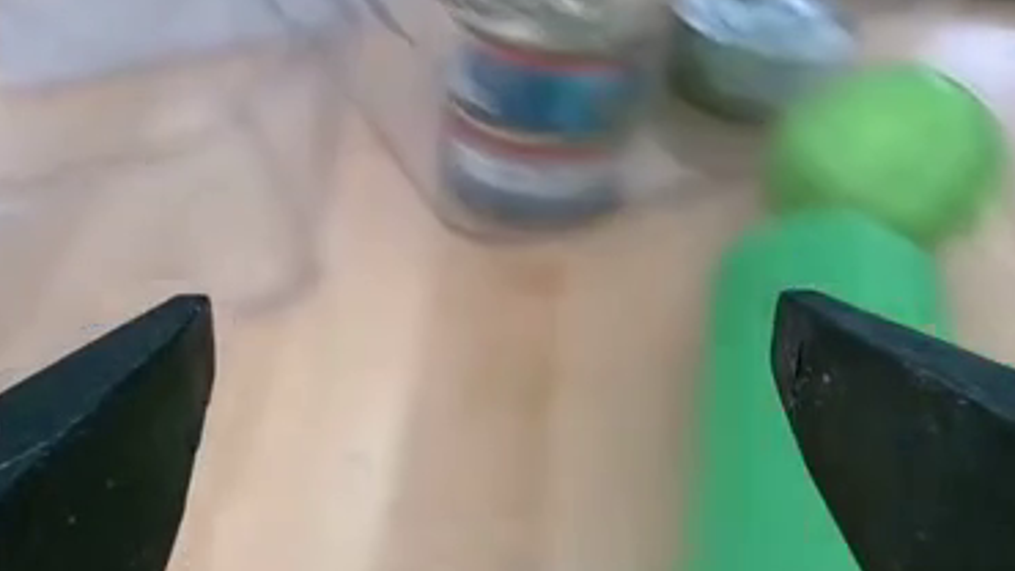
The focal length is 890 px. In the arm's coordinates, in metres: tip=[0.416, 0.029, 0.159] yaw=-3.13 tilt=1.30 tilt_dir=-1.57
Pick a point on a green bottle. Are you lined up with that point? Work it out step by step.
Green bottle: at (755, 462)
Where the gripper would land, going straight down: below the image
Error right in the image ≈ 0.078 m
Error up in the image ≈ 0.056 m
Image right, in the arm's axes = (cos(yaw), sin(yaw)) = (cos(-3.13), sin(-3.13)) = (-1.000, -0.012)
Image up, in the arm's axes = (-sin(yaw), cos(yaw)) = (0.012, -1.000)
Move = error right · image right + error up · image up = 0.078 · (-1.000, -0.012) + 0.056 · (0.012, -1.000) = (-0.077, -0.057) m
New position = tip + move = (0.416, 0.029) + (-0.077, -0.057) = (0.339, -0.028) m
Length of the move = √((-0.077)² + (-0.057)²) = 0.096 m
Lined up (within 0.02 m)? 0.096 ≥ 0.02, so no
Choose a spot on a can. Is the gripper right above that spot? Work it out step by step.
Can: at (552, 78)
Where the gripper would land, going straight down: below the image
Error right in the image ≈ 0.044 m
Error up in the image ≈ 0.208 m
Image right, in the arm's axes = (cos(yaw), sin(yaw)) = (cos(-3.13), sin(-3.13)) = (-1.000, -0.012)
Image up, in the arm's axes = (-sin(yaw), cos(yaw)) = (0.012, -1.000)
Move = error right · image right + error up · image up = 0.044 · (-1.000, -0.012) + 0.208 · (0.012, -1.000) = (-0.042, -0.209) m
New position = tip + move = (0.416, 0.029) + (-0.042, -0.209) = (0.374, -0.180) m
Length of the move = √((-0.042)² + (-0.209)²) = 0.213 m
Lined up (within 0.02 m)? 0.213 ≥ 0.02, so no
